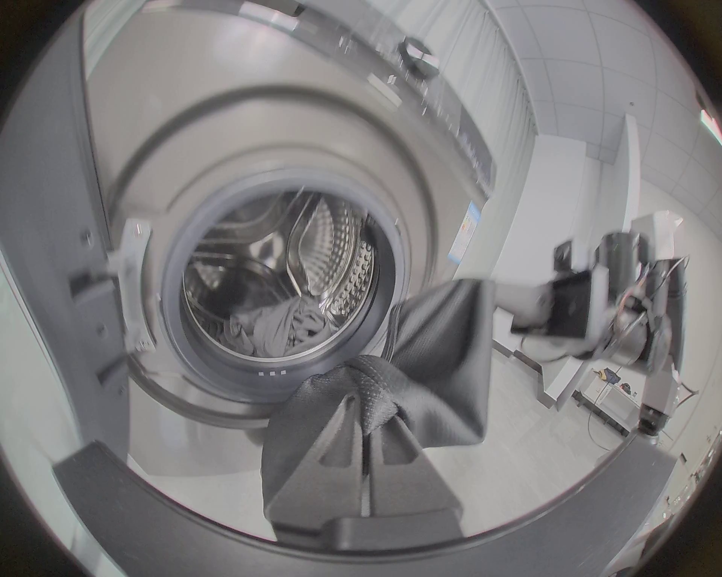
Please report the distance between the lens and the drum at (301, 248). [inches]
It's about 19.3 in away.
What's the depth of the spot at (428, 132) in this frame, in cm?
About 20.0 cm.
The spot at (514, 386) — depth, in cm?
Somewhere near 127.9 cm.
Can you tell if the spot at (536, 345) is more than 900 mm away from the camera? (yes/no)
yes
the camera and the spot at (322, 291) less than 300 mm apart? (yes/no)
no
